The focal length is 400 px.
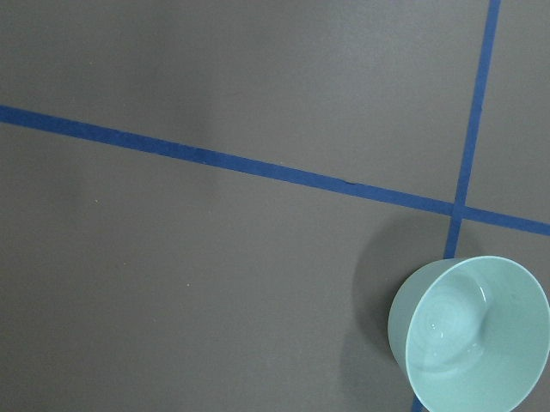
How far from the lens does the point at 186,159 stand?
266 millimetres

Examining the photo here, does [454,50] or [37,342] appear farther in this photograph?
[454,50]

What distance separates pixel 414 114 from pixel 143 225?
212mm

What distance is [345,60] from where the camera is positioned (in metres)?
0.29

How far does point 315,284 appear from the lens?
0.29m

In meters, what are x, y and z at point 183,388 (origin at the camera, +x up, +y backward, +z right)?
(-0.125, -0.276, -0.063)

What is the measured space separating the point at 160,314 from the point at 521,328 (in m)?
0.27

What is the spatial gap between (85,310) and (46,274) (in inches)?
1.31

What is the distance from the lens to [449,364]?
1.033ft

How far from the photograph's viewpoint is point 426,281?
10.79 inches

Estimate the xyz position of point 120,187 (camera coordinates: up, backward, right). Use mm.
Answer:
(13, -258, -100)

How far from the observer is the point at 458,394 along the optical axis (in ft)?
0.97

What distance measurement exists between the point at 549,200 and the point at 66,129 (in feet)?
1.22

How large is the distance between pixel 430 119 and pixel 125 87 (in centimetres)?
22.0

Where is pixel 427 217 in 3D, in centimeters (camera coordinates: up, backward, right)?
(-0.8, -30.9, 11.8)

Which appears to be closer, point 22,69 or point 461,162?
point 22,69

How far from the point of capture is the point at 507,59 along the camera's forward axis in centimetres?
31.5

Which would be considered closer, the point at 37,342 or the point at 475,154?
the point at 37,342

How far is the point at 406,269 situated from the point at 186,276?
0.542ft

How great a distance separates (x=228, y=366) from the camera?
282mm

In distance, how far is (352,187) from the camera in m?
0.29
